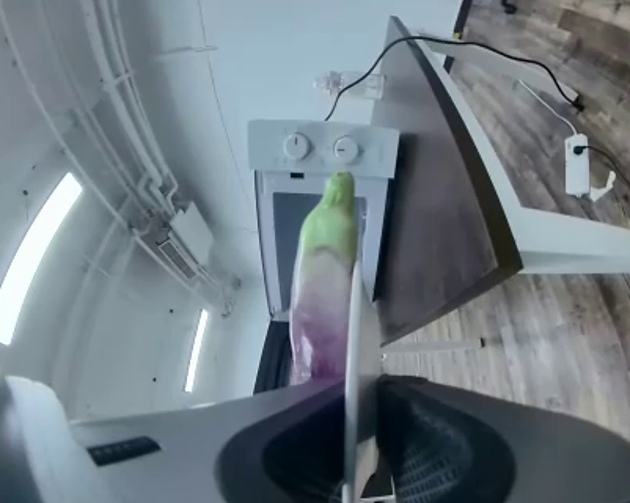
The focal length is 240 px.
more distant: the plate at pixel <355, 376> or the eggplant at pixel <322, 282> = eggplant
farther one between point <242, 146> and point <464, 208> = point <242, 146>
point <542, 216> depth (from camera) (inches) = 6.3
